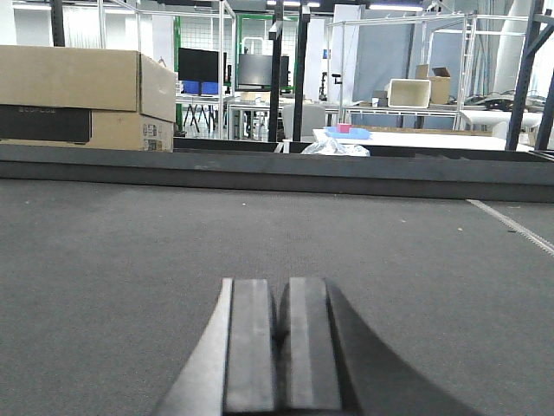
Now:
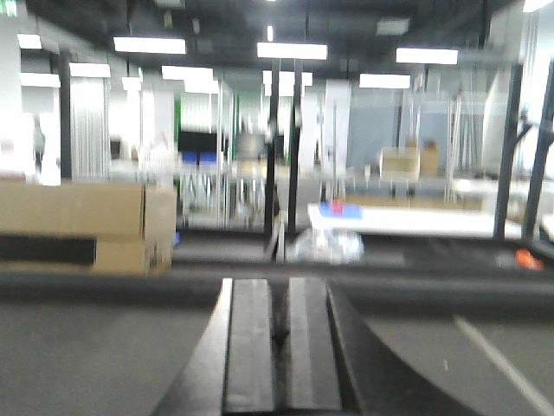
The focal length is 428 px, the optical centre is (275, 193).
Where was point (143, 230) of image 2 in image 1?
[140, 100]
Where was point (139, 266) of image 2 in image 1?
[138, 145]
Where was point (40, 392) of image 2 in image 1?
[33, 239]
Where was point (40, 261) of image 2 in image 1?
[33, 137]
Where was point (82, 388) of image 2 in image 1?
[79, 237]
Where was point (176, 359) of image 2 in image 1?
[177, 220]
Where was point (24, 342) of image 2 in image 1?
[18, 205]
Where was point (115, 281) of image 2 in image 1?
[113, 157]
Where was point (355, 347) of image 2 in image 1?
on the gripper
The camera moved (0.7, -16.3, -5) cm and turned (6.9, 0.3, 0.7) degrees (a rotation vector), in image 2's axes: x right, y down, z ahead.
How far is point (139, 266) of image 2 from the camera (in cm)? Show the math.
Same point in image 1: (138, 145)
Lens distortion: small
Corrected for the turn = (138, 145) rotated by (-6.9, -0.3, -0.7) degrees = (136, 198)
Shift in y = 198 − 266 = -68 px
Pixels from centre = 198 − 193 = 5 px
Depth = (focal length × move down − pixels from centre × move ahead) ÷ shift = (428 × (-16.3) − 5 × (-5)) ÷ (-68) = (-6976.4 − (-25)) ÷ (-68) = -6951.4 ÷ (-68) = 102.2 cm
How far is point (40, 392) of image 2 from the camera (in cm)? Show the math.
Same point in image 1: (33, 239)
Lens distortion: small
Corrected for the turn = (33, 239) rotated by (-6.9, -0.3, -0.7) degrees = (26, 295)
Shift in y = 295 − 392 = -97 px
Pixels from centre = 295 − 193 = 102 px
Depth = (focal length × move down − pixels from centre × move ahead) ÷ shift = (428 × (-16.3) − 102 × (-5)) ÷ (-97) = (-6976.4 − (-510)) ÷ (-97) = -6466.4 ÷ (-97) = 66.7 cm
